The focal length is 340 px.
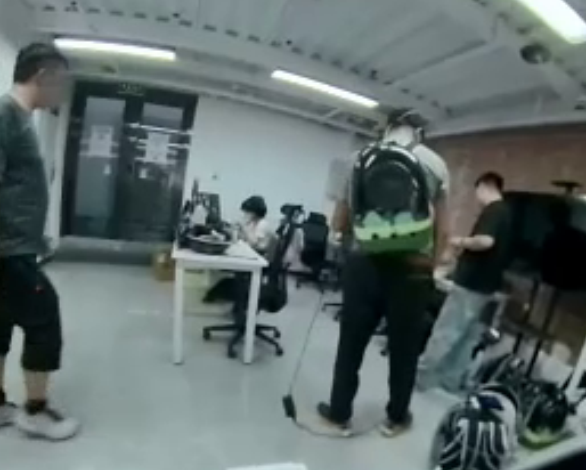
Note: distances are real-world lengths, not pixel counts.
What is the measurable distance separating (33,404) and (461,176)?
4702 mm

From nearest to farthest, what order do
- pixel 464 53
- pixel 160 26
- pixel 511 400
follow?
pixel 511 400 → pixel 464 53 → pixel 160 26

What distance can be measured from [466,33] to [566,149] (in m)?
1.496

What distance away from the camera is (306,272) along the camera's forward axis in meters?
5.789

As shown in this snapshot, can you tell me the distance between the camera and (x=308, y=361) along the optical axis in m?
2.707

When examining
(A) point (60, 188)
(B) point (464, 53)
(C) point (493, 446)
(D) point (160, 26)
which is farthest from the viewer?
(A) point (60, 188)

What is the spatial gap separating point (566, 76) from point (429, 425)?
3357 mm

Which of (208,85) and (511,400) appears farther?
(208,85)

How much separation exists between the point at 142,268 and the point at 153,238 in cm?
59.9

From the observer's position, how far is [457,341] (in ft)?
7.545

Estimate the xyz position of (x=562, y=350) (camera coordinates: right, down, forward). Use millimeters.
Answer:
(2511, 967, 2519)

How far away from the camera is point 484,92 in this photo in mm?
3693

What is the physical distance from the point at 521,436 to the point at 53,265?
564.2 cm

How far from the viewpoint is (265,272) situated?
2.904 m

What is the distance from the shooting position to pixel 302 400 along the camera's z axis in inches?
81.56

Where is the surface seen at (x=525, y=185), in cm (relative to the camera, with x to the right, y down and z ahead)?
(245.3, -63.8, 329.6)

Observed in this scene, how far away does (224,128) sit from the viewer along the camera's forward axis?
18.211ft

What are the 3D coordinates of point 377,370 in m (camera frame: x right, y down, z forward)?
(0.698, 1.121, 2.657)

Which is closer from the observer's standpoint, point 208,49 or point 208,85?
point 208,49

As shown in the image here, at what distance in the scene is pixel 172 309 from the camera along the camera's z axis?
11.418ft

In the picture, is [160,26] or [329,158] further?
[329,158]

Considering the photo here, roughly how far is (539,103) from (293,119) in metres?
3.655

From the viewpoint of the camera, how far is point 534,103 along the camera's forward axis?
10.895ft
